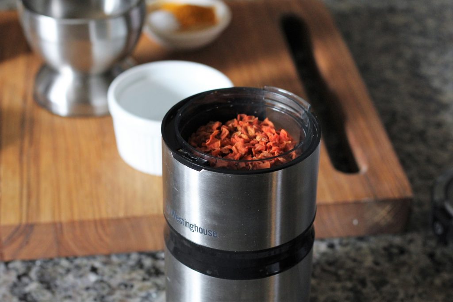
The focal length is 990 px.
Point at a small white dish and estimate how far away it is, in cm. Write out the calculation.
Pixel: (152, 105)
Edges: (118, 151), (190, 61)
Span in pixels = √((190 − 118)² + (151 − 61)²) = 115 px
Actual span ≈ 8.5 cm
Depth = focal length × actual span ÷ span in pixels = 990 × 8.5 ÷ 115 = 73.2 cm
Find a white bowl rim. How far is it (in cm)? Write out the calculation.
Pixel: (140, 69)
Edges: (109, 106), (212, 67)
Span in pixels = √((212 − 109)² + (106 − 67)²) = 110 px
Actual span ≈ 7.9 cm
Depth = focal length × actual span ÷ span in pixels = 990 × 7.9 ÷ 110 = 71.1 cm
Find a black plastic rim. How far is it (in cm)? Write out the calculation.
Pixel: (199, 166)
Edges: (162, 133), (316, 148)
Span in pixels = √((316 − 162)² + (148 − 133)²) = 155 px
Actual span ≈ 8.2 cm
Depth = focal length × actual span ÷ span in pixels = 990 × 8.2 ÷ 155 = 52.4 cm
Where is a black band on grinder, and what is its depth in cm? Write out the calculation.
Pixel: (239, 258)
Edges: (172, 254), (304, 257)
Span in pixels = √((304 − 172)² + (257 − 254)²) = 132 px
Actual span ≈ 7.3 cm
Depth = focal length × actual span ÷ span in pixels = 990 × 7.3 ÷ 132 = 54.8 cm
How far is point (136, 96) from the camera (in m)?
0.741
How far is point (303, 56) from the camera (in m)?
0.910
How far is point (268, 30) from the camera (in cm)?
91.0
